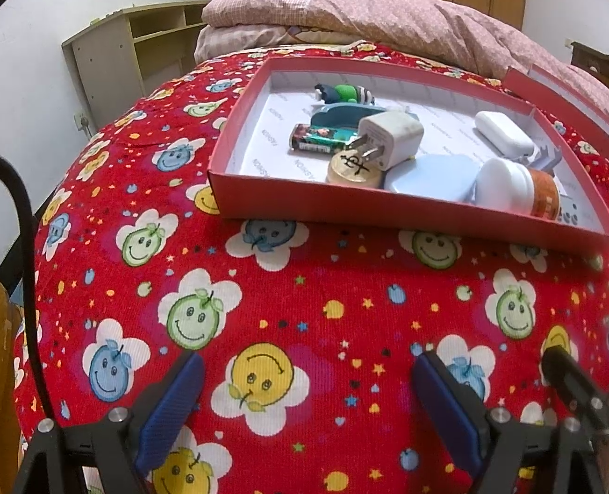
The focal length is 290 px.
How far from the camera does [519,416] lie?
8.7 cm

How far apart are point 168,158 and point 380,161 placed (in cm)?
14.5

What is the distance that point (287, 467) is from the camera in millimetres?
85

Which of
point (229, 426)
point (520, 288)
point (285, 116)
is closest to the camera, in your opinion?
point (229, 426)

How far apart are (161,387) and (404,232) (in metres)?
0.132

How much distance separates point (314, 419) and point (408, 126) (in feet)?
0.486

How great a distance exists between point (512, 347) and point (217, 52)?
0.884 metres

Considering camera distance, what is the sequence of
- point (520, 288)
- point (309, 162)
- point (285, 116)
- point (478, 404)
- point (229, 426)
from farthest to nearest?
point (285, 116) → point (309, 162) → point (520, 288) → point (229, 426) → point (478, 404)

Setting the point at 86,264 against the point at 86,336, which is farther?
the point at 86,264

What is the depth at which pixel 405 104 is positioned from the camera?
0.228 m

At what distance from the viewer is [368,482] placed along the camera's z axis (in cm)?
8.0

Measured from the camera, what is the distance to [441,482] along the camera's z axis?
2.99 inches

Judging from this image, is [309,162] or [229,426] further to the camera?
[309,162]

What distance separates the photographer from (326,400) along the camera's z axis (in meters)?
0.101

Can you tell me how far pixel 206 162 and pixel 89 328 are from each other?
0.125 m

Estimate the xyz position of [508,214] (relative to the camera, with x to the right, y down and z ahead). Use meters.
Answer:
(0.102, -0.019, 0.117)

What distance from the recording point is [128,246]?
0.465 ft

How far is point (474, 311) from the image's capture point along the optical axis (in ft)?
0.393

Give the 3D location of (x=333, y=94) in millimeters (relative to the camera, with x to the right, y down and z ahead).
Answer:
(22, -118, 198)

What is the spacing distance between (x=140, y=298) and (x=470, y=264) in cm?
17.1

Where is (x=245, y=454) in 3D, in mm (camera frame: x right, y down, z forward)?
(-24, 80, 88)

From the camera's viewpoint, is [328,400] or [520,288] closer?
[328,400]

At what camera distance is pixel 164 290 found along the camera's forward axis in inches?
5.03
